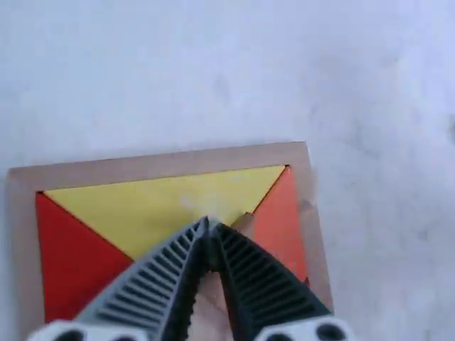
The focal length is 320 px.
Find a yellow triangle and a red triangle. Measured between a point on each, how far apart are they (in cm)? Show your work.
Yellow triangle: pixel (135, 214), depth: about 12.4 cm
Red triangle: pixel (81, 263), depth: about 12.1 cm
Offset in the image plane: about 2.6 cm
Depth offset = 12.4 - 12.1 = 0.3 cm
Straight-line distance = sqrt(offset in the image plane^2 + depth offset^2) = sqrt(2.6^2 + 0.3^2) = 2.6 cm
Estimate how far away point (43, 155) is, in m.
0.130
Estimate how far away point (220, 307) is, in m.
0.133
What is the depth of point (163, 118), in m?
0.141
